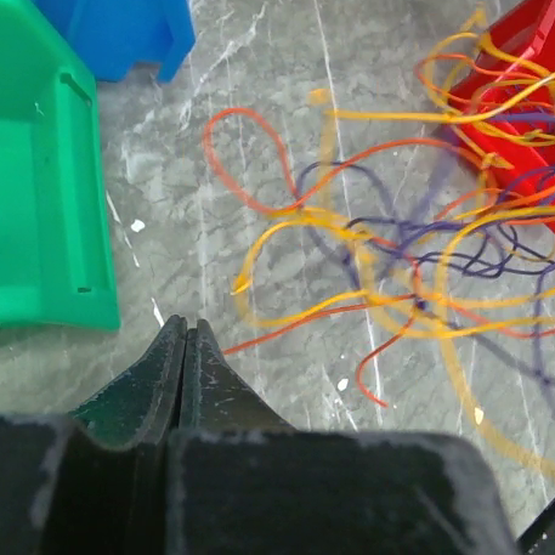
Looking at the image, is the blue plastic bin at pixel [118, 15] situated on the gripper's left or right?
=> left
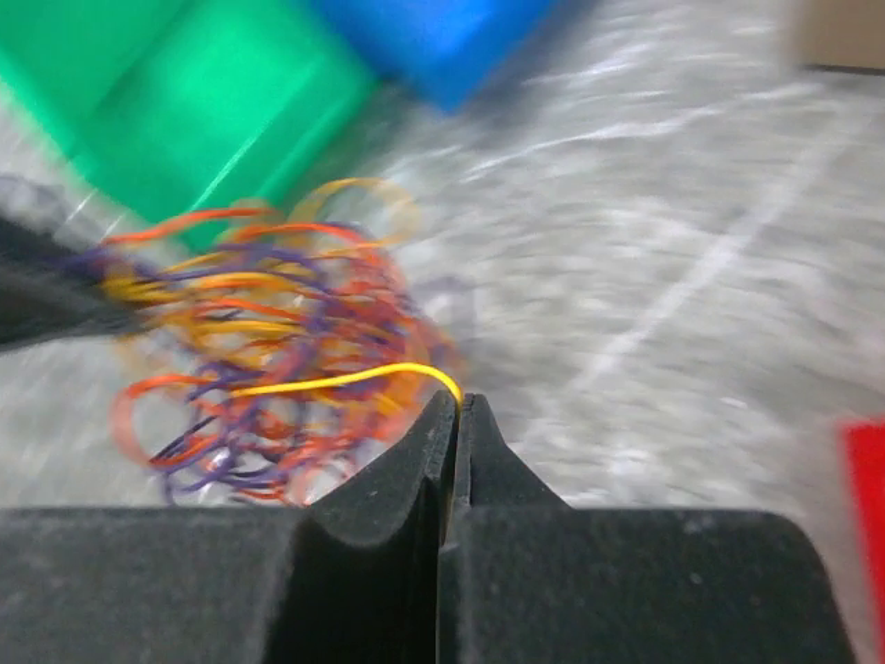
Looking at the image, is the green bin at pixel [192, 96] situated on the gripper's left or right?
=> left
